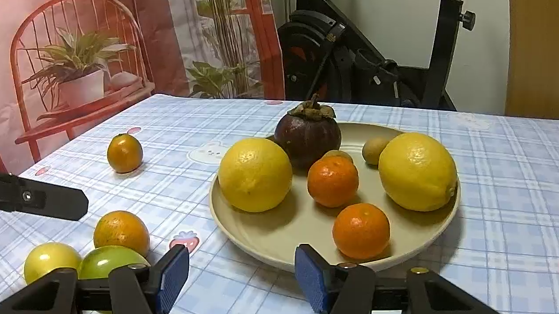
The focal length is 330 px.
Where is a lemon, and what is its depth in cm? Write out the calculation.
Location: (255, 172)
Endpoints: (218, 175), (292, 175)
Apparent size = 292 - 218 = 74 px
Real size ≈ 5.5 cm
Distance from the camera = focal length × real size / apparent size = 330 × 5.5 / 74 = 24.5 cm
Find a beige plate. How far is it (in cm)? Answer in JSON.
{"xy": [270, 236], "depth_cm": 23.5}
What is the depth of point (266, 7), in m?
1.078
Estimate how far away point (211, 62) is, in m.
1.051
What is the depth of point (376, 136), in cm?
29.8
